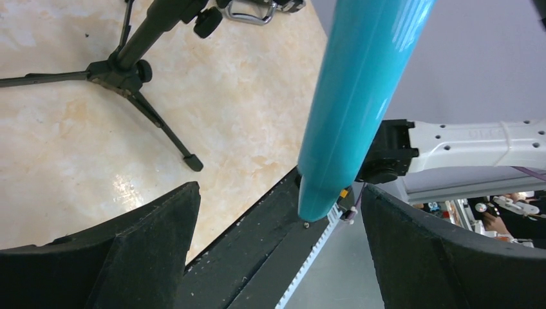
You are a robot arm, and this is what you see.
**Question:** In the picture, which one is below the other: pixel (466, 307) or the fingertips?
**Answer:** pixel (466, 307)

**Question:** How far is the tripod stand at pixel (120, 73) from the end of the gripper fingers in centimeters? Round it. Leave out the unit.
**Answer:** 18

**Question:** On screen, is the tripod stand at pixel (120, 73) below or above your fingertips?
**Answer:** above

